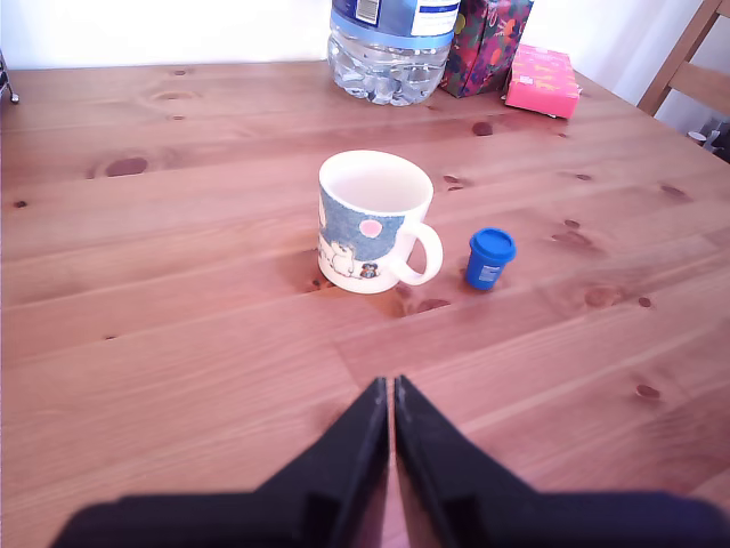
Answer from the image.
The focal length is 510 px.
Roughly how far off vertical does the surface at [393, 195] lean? About 10°
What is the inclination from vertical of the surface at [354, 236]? About 9°
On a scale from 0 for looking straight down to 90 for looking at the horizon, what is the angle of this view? About 48°
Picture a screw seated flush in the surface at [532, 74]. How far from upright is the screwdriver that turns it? About 1°
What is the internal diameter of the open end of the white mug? About 0.079 meters
